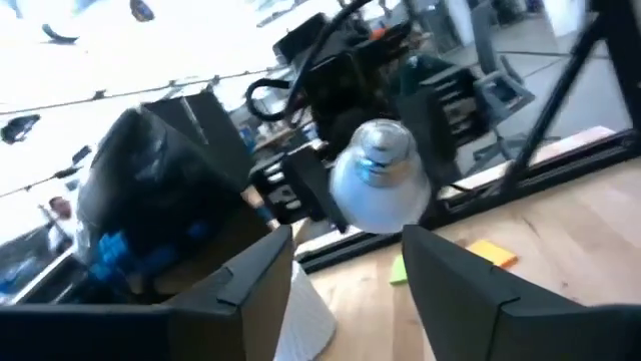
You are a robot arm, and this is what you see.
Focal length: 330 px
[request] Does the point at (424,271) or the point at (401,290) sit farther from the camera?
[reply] The point at (401,290).
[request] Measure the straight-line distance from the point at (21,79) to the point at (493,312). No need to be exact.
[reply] Around 160 in.
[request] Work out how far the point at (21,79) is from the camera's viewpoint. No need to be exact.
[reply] Around 114 in.
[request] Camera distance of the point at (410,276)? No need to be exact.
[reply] Around 4 in.
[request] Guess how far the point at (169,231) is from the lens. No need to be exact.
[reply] Around 8 in.
